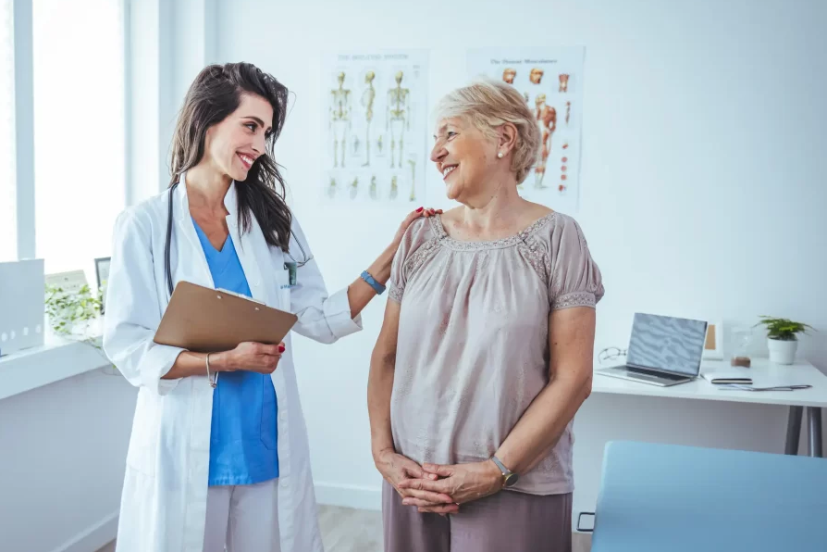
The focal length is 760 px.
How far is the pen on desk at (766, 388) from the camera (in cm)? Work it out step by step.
Opposite edges: (720, 387), (810, 387)
True size: about 29.1 cm
Size in pixels = 810 - 720 = 90 px
Distance from the camera = focal length * true size / size in pixels = 760 * 29.1 / 90 = 245.7 cm
